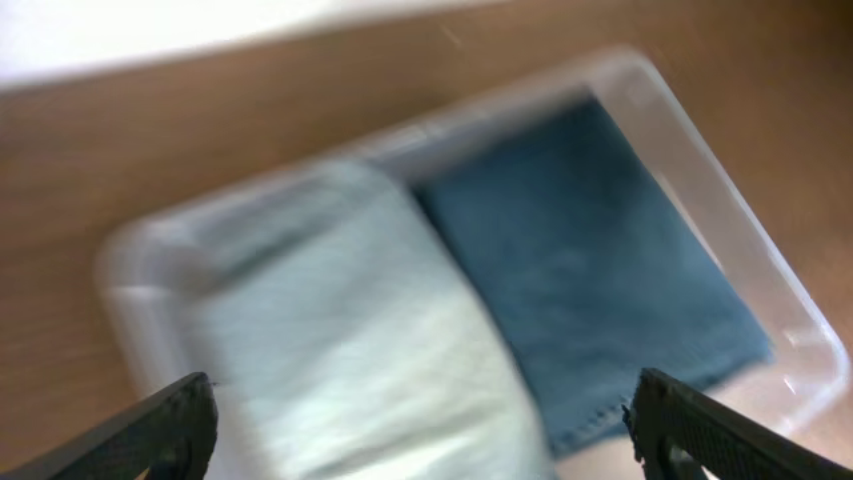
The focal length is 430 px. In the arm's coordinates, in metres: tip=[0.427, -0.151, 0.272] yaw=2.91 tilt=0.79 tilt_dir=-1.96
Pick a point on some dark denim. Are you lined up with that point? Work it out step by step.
Dark denim: pixel (585, 254)
Where the gripper would land if lowered straight down: (380, 389)
Gap right in the image ≈ 0.133 m
Gap up in the image ≈ 0.087 m
Image right, in the arm's axes = (cos(yaw), sin(yaw)) = (cos(2.91), sin(2.91)) = (-0.973, 0.230)
Image up, in the arm's axes = (-sin(yaw), cos(yaw)) = (-0.230, -0.973)
Move = gap right × image right + gap up × image up = 0.133 × (-0.973, 0.230) + 0.087 × (-0.230, -0.973) = (-0.149, -0.054) m
Goal = tip + move = (0.427, -0.151) + (-0.149, -0.054) = (0.278, -0.205) m
Length of the move = √((-0.149)² + (-0.054)²) = 0.158 m
Lined up (within 0.02 m)? 0.158 ≥ 0.02, so no
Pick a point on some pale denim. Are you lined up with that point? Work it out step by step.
Pale denim: pixel (348, 332)
Where the gripper would land if lowered straight down: (380, 389)
Gap right in the image ≈ -0.019 m
Gap up in the image ≈ 0.030 m
Image right, in the arm's axes = (cos(yaw), sin(yaw)) = (cos(2.91), sin(2.91)) = (-0.973, 0.230)
Image up, in the arm's axes = (-sin(yaw), cos(yaw)) = (-0.230, -0.973)
Move = gap right × image right + gap up × image up = -0.019 × (-0.973, 0.230) + 0.030 × (-0.230, -0.973) = (0.012, -0.034) m
Goal = tip + move = (0.427, -0.151) + (0.012, -0.034) = (0.439, -0.185) m
Length of the move = √(0.012² + (-0.034)²) = 0.036 m
Lined up (within 0.02 m)? 0.036 ≥ 0.02, so no
